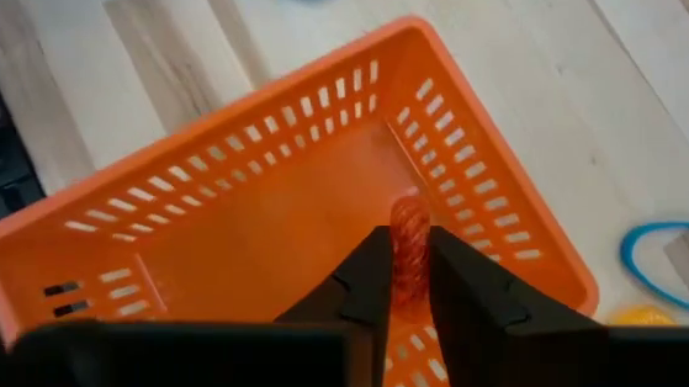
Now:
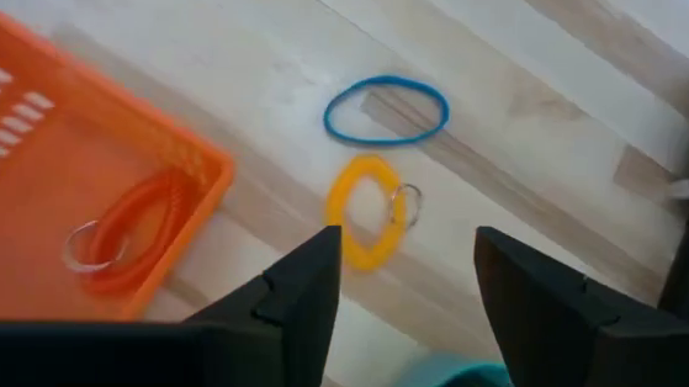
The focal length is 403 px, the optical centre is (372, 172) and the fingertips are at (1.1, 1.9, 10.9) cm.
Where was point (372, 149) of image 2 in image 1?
[661, 303]
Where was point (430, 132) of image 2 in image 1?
out of view
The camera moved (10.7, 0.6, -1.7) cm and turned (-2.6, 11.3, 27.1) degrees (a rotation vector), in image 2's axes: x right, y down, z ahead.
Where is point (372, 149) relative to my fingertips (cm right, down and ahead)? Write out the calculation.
Match in image 1: (661, 303)
Lens distortion: small
With the camera's turn undone = (661, 303) rotated by (2.6, -11.3, -27.1) degrees = (575, 159)
Disparity in x = 575 - 372 = 203 px
Pixels from centre = 575 - 372 = 203 px
Depth = (focal length · move right - pixels from centre · move ahead) / disparity = (403 · 10.7 - 203 · (-1.7)) / 203 = (4312.1 - (-345.1)) / 203 = 4657.2 / 203 = 22.9 cm
Right of the camera = (x - centre x) · depth / focal length = (372 - 372) · 22.9 / 403 = 0.0 cm
Down from the camera = (y - centre y) · depth / focal length = (149 - 172) · 22.9 / 403 = -1.3 cm
From the fingertips = (right, down, depth) - fingertips = (0.0, -1.3, 22.9) - (1.1, 1.9, 10.9) = (-1.1, -3.2, 12.0) cm
Would the fingertips close on that exact spot? no
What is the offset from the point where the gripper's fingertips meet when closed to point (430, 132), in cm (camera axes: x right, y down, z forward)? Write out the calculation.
Match in image 1: out of view, so can't triangulate
Depth ≈ 23.4 cm
Right of the camera = (x - centre x) · depth / focal length = (430 - 372) · 23.4 / 403 = 3.4 cm
Down from the camera = (y - centre y) · depth / focal length = (132 - 172) · 23.4 / 403 = -2.3 cm
From the fingertips = (right, down, depth) - fingertips = (3.4, -2.3, 23.4) - (1.1, 1.9, 10.9) = (2.3, -4.2, 12.5) cm
Would the fingertips close on that exact spot? no
